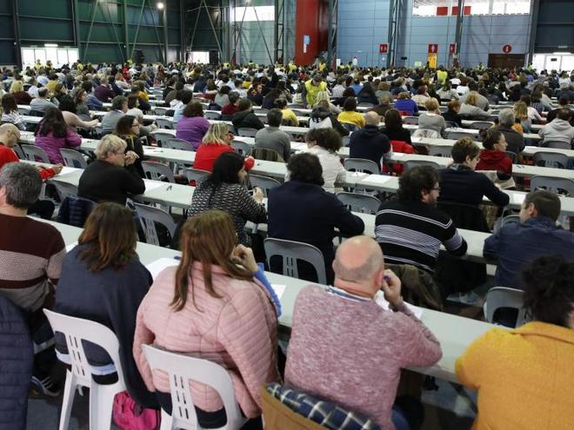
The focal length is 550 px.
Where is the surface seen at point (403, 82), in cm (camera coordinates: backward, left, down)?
(-1358, -289, -327)

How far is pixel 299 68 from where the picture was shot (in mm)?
23011

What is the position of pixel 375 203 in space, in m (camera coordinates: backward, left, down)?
(-4.30, -0.69, -0.09)

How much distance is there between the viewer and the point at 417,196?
3.12m

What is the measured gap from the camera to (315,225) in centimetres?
333

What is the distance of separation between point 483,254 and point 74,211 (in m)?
2.84

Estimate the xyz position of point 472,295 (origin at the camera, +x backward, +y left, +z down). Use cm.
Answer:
(-376, -127, 55)

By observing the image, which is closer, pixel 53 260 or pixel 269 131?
pixel 53 260

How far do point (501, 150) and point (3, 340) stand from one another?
4504mm

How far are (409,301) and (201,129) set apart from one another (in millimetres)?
5072

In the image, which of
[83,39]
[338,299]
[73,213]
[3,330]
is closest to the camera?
[338,299]

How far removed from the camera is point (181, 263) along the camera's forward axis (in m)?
2.06

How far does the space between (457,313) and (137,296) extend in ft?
8.19

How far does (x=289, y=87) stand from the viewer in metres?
14.3

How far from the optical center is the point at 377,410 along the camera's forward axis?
1.76 metres

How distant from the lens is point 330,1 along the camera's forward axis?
25.8 meters

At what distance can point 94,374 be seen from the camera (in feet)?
7.71

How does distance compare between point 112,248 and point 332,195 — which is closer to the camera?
point 112,248

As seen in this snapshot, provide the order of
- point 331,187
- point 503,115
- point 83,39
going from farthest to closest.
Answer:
point 83,39 > point 503,115 > point 331,187

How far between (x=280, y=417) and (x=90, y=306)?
1.06 meters

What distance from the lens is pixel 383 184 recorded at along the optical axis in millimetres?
4956

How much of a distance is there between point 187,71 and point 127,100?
12.4 meters

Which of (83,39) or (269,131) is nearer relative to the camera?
(269,131)
